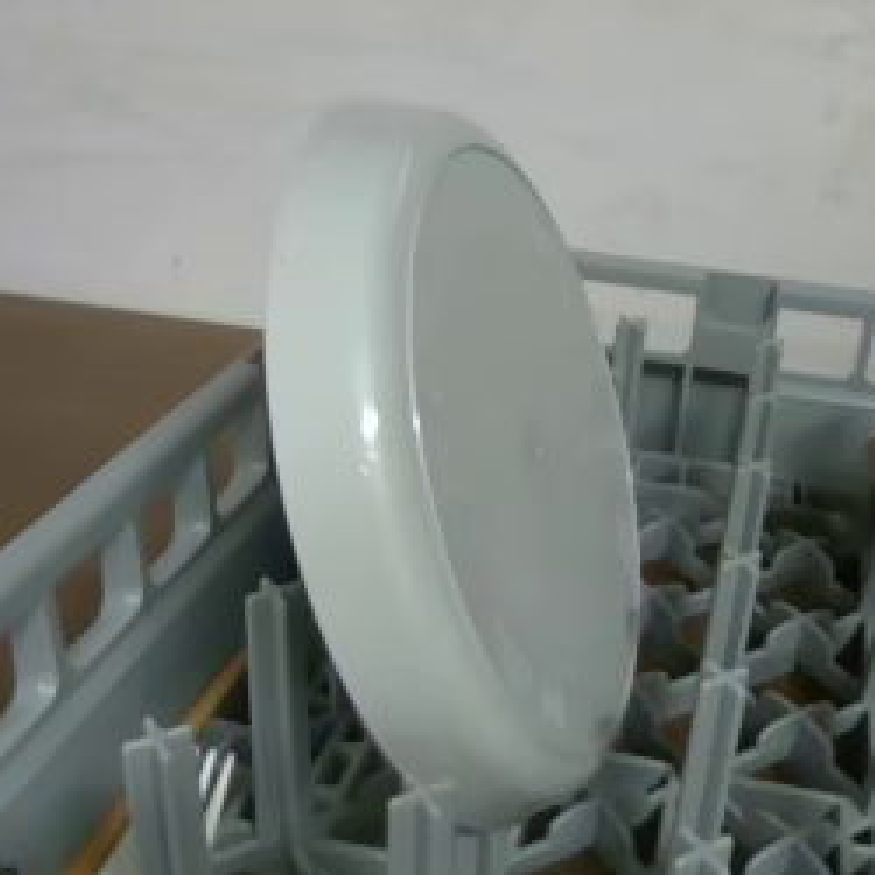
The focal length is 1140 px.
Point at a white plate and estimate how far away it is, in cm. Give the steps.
Pixel: (442, 407)
Edges: (381, 110), (522, 817)
Size in pixels = sqrt((522 - 381)**2 + (817 - 110)**2) = 721 px
Actual size ~ 15.6 cm
Distance from the camera = focal length * actual size / size in pixels = 1140 * 15.6 / 721 = 24.7 cm
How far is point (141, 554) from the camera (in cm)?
29.9
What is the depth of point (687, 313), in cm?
50.8
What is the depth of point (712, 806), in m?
0.28
